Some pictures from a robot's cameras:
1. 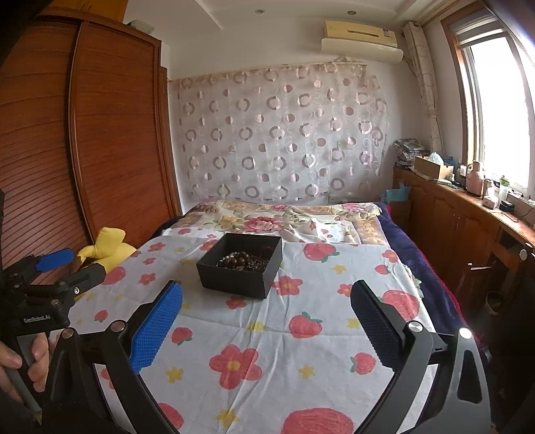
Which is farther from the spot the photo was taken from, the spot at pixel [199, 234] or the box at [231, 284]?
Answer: The spot at pixel [199, 234].
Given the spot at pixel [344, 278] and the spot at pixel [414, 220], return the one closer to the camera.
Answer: The spot at pixel [344, 278].
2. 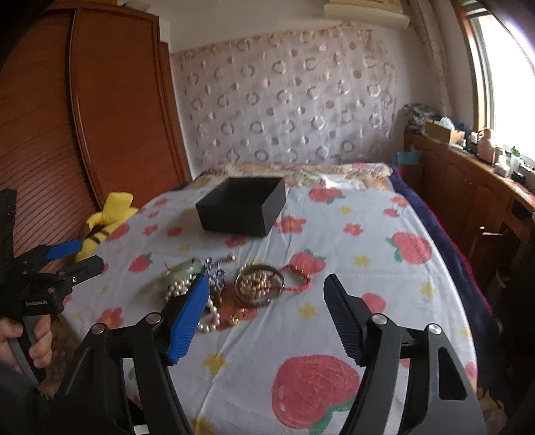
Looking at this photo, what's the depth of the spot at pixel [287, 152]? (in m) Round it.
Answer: Approx. 2.1 m.
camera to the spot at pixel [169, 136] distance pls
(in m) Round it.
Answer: Approx. 1.2 m.
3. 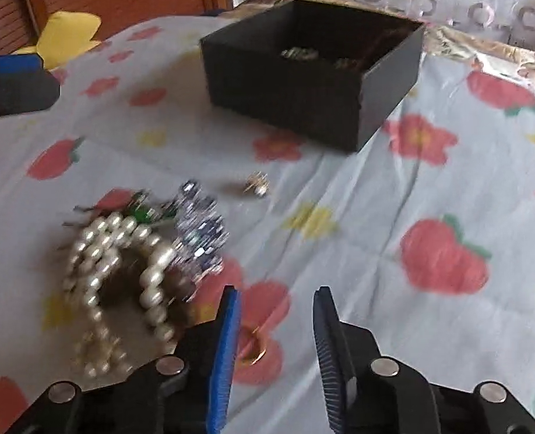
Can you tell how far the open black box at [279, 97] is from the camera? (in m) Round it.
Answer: Approx. 0.2 m.
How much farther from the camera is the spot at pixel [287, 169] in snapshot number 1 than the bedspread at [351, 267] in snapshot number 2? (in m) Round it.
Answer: 1.9 m.
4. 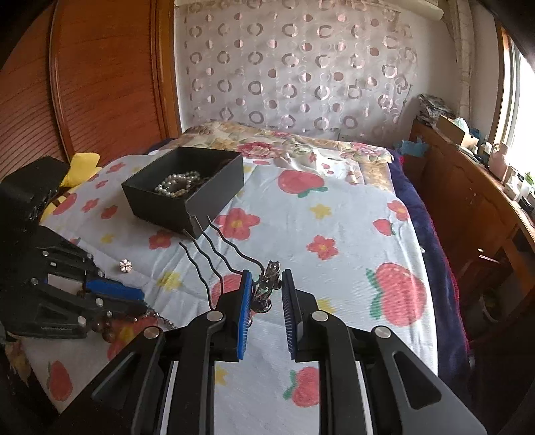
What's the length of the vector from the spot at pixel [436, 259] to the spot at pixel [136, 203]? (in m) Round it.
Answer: Approx. 0.8 m.
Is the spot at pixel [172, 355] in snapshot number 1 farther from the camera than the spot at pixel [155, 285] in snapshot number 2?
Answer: No.
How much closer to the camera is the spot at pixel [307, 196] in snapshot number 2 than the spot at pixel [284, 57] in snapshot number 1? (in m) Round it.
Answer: 1.2 m.
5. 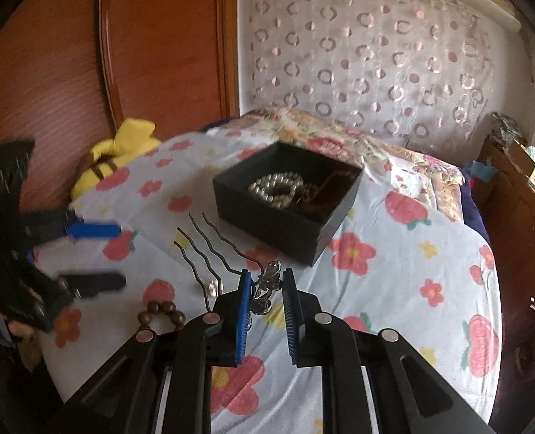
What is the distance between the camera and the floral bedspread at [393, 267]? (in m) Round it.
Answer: Approx. 0.2 m.
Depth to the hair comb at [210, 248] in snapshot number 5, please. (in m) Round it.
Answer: Approx. 0.2 m.
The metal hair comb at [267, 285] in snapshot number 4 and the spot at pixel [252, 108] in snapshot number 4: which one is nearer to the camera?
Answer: The metal hair comb at [267, 285] in snapshot number 4.
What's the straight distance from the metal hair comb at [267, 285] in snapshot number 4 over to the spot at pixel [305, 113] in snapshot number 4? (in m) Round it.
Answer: Approx. 2.0 m.
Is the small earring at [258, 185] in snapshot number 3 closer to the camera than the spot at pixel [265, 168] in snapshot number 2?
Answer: Yes.
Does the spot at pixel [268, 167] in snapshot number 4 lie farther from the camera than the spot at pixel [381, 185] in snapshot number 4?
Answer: No.
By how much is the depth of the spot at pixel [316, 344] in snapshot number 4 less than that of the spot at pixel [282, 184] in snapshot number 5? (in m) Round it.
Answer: 0.2 m.
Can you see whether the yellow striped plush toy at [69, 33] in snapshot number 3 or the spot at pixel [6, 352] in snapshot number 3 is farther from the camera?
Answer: The yellow striped plush toy at [69, 33] in snapshot number 3.
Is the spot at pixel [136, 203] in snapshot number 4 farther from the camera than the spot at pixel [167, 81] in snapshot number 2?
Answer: No.
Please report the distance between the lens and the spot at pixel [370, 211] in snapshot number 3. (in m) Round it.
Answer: Approx. 0.2 m.
